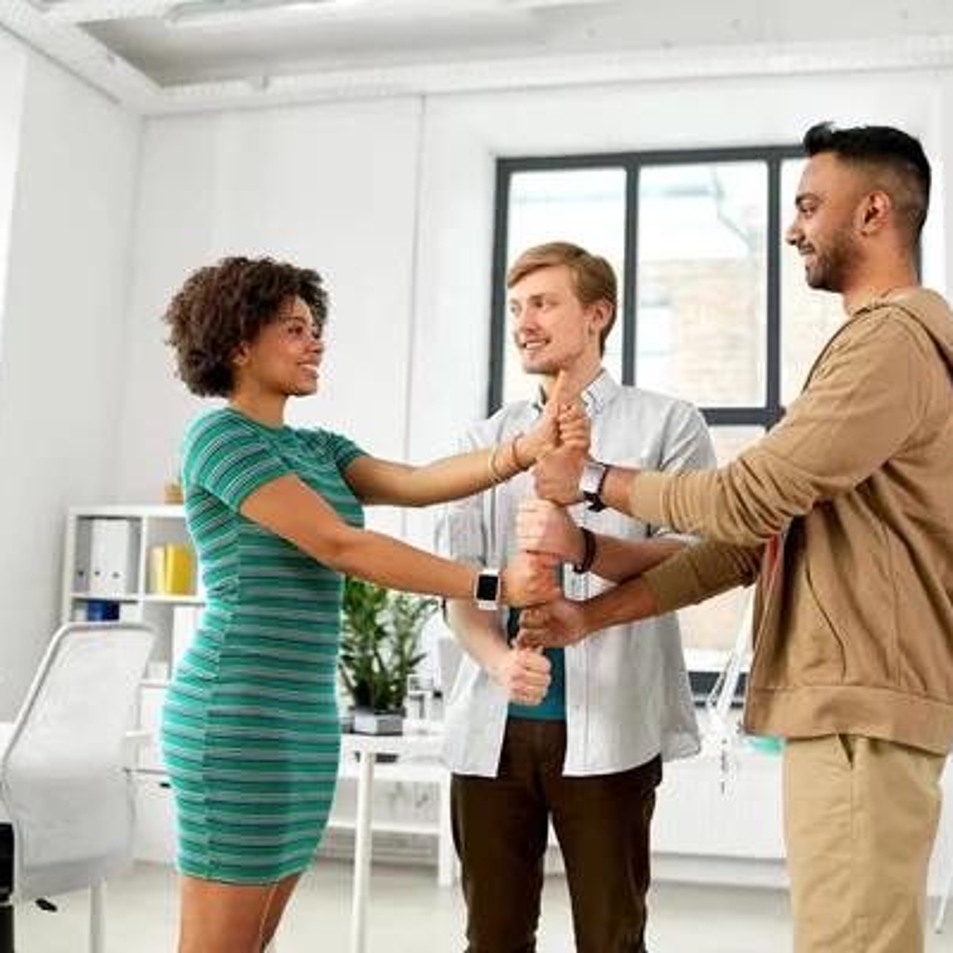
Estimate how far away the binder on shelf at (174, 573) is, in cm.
587.5
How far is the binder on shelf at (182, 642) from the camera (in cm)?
582.4
